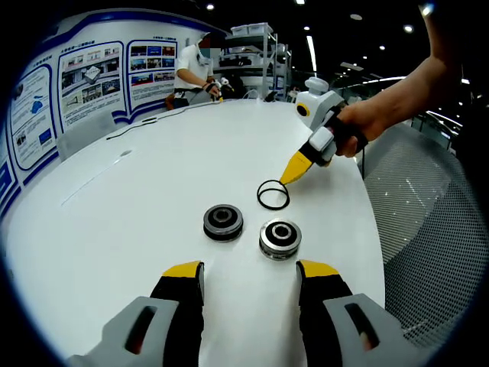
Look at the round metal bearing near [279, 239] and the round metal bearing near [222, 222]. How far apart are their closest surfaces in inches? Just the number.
0.8
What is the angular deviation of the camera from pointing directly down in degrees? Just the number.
56
